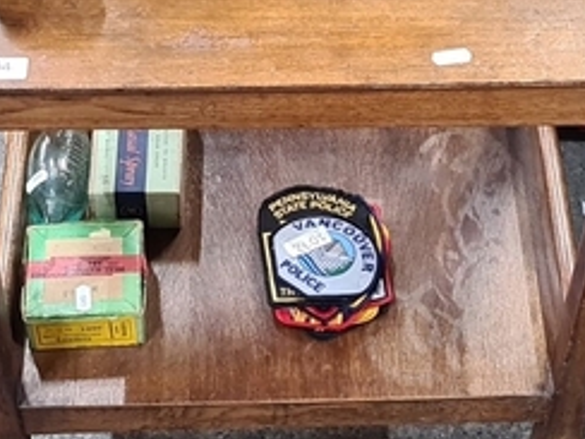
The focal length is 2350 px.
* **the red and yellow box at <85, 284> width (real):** 0.1 m
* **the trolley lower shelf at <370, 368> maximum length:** 0.5 m
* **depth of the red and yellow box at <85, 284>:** 2.1 m
